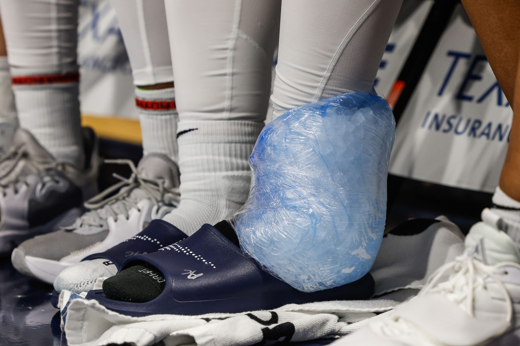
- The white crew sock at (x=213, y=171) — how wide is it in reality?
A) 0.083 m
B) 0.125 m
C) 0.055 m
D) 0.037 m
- A
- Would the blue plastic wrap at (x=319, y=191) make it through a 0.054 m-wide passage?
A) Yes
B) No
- B
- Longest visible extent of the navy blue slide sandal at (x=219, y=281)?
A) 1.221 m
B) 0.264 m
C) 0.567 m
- B
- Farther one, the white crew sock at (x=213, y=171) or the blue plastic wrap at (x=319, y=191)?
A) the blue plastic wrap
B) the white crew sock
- B
